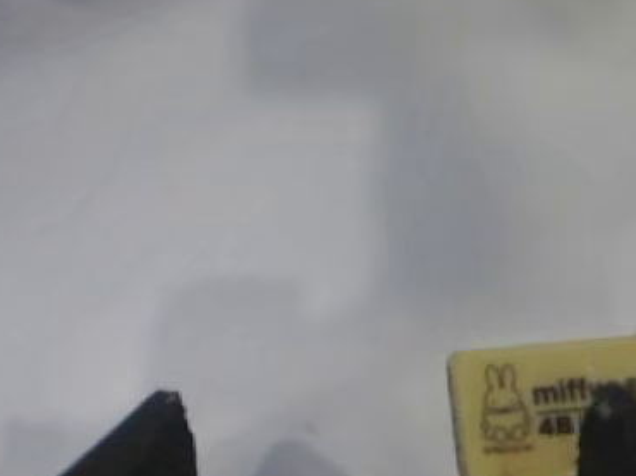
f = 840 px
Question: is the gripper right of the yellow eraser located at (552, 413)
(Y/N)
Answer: N

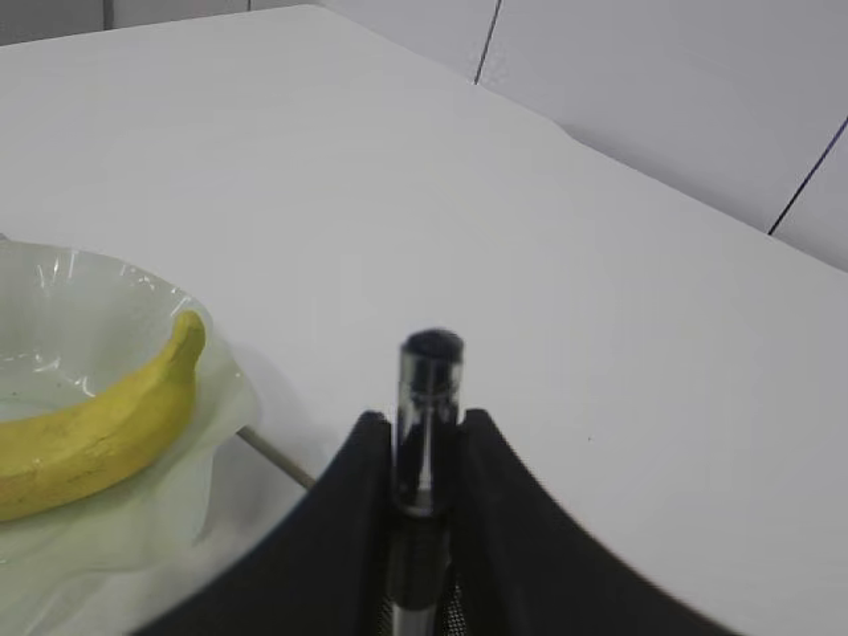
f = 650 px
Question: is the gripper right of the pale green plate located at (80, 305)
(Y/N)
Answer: Y

